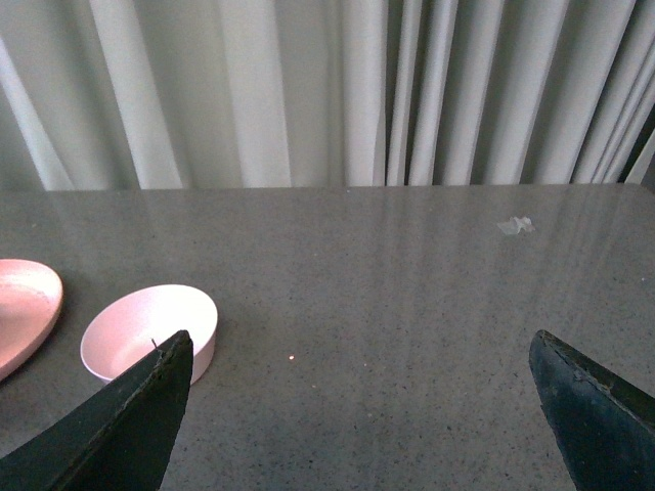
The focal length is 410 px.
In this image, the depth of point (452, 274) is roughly 50.5 cm.
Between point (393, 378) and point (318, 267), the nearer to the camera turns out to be point (393, 378).
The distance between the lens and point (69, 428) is 6.6 cm.
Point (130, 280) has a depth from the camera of 50.2 cm.
